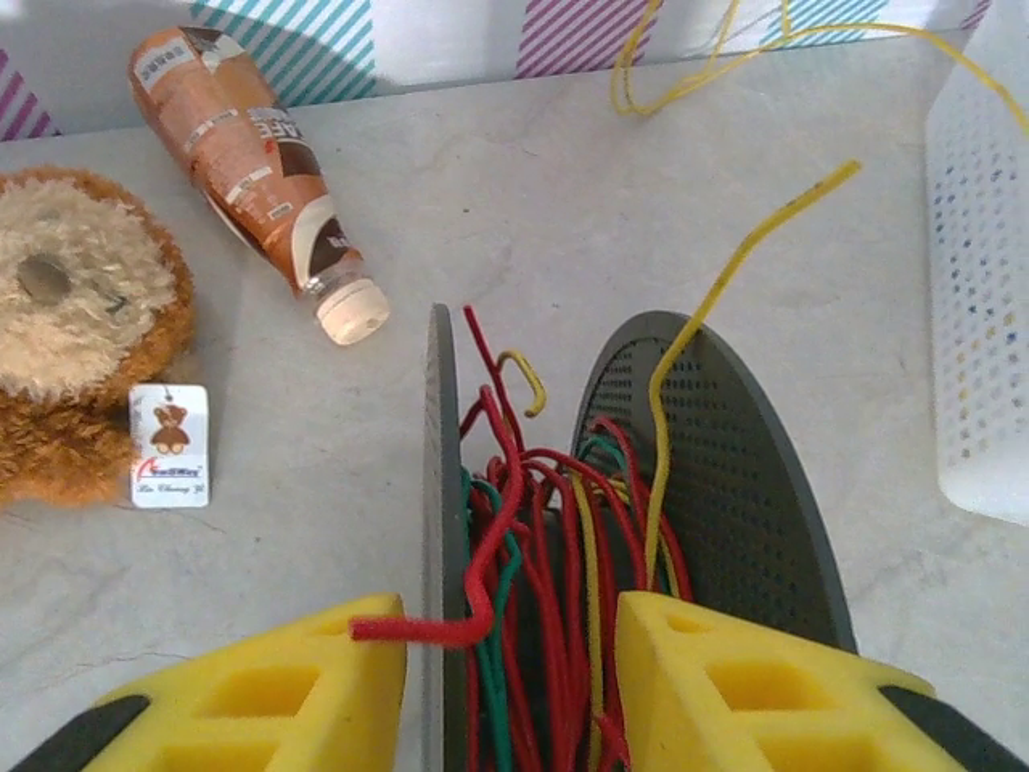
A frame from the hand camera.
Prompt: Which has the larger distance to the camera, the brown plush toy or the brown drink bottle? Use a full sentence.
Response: Of the two, the brown plush toy and the brown drink bottle, the farther is the brown drink bottle.

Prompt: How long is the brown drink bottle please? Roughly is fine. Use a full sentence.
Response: Measured along its longest side, the brown drink bottle is about 167mm.

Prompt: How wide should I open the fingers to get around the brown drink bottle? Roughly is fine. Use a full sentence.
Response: The brown drink bottle has a width of 53mm.

